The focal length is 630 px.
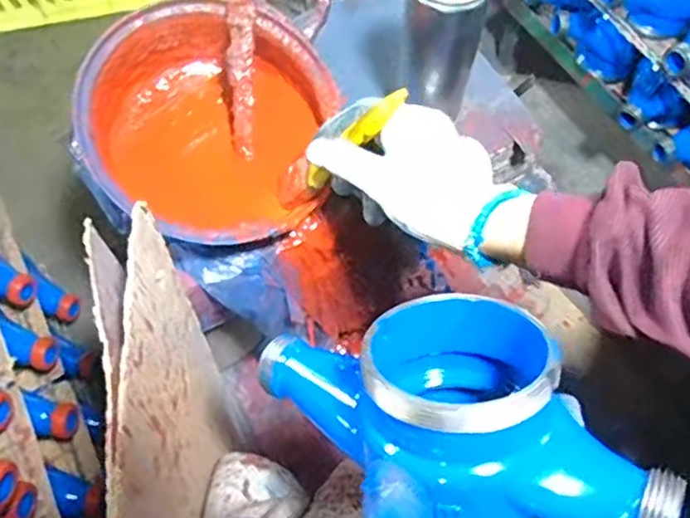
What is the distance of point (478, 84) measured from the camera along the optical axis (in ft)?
2.06

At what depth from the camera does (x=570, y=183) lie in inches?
35.13

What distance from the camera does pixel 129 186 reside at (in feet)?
1.82

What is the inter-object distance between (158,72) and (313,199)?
194mm

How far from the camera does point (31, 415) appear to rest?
0.60m

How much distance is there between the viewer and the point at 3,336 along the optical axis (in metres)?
0.63

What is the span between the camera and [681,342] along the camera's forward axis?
1.069 ft

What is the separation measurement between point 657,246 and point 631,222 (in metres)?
0.02

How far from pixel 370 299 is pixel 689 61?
1.288ft

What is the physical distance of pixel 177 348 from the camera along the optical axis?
0.41 m

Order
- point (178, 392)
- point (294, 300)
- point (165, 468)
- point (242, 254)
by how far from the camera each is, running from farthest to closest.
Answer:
point (294, 300)
point (242, 254)
point (178, 392)
point (165, 468)

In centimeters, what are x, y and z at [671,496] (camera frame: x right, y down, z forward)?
(11.7, 8.5, 22.8)

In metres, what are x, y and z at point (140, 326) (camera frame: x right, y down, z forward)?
(-0.109, 0.036, 0.339)

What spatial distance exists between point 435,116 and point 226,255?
0.21 meters

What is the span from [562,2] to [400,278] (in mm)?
429

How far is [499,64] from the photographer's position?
101.8cm

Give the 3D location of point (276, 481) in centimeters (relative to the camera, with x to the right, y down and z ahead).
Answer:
(-4.6, 14.8, 42.2)

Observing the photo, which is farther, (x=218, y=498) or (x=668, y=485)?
(x=218, y=498)

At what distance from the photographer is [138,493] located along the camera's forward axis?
28.5 centimetres

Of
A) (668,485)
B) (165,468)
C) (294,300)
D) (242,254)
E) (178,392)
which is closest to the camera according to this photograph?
(668,485)

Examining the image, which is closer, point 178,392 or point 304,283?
point 178,392

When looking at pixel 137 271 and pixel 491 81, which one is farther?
pixel 491 81

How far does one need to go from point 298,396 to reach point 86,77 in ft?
1.02
